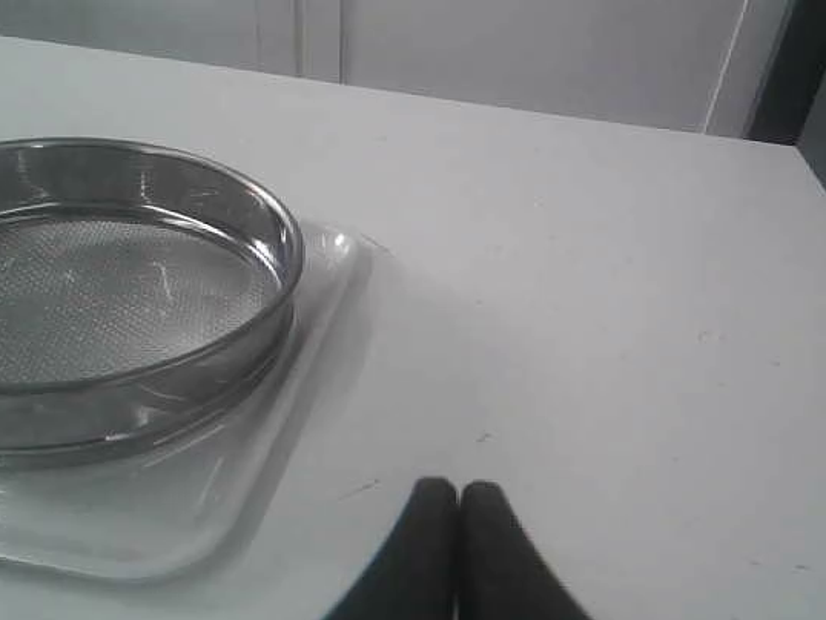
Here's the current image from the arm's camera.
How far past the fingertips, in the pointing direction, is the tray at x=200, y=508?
158 millimetres

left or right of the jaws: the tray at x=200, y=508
Left

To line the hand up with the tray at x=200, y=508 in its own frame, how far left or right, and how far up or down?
Left by 100 millimetres; down by 97 millimetres

